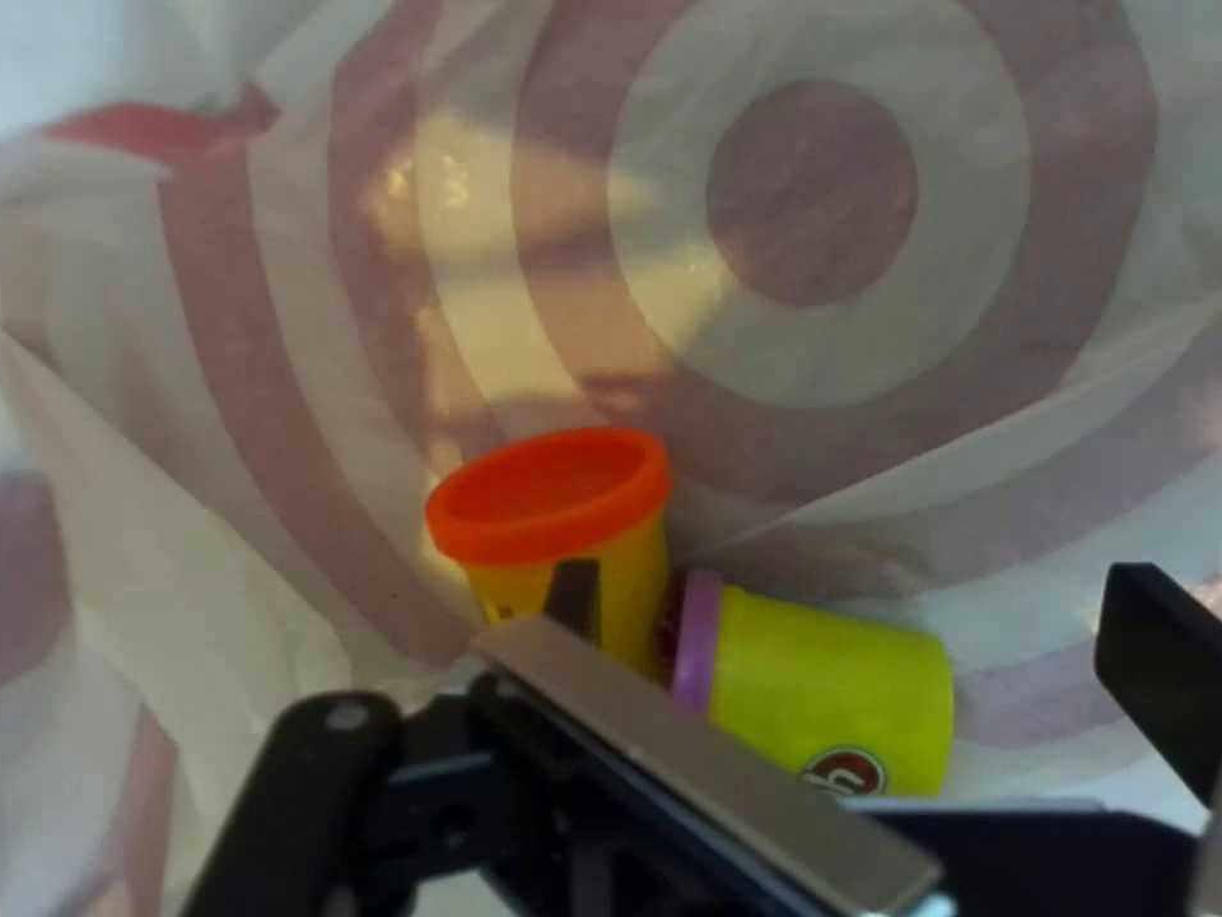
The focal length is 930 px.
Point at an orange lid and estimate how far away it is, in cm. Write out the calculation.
Location: (568, 485)
Opposite edges: (429, 530), (667, 465)
Size in the image = √((667 − 429)² + (530 − 465)²) = 247 px
Physical size ≈ 4.9 cm
Depth = focal length × physical size / size in the image = 930 × 4.9 / 247 = 18.4 cm
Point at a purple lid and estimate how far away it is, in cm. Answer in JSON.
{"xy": [704, 583], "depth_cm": 19.1}
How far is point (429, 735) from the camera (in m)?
0.11
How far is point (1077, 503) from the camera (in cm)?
19.4
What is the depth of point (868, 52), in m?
0.18
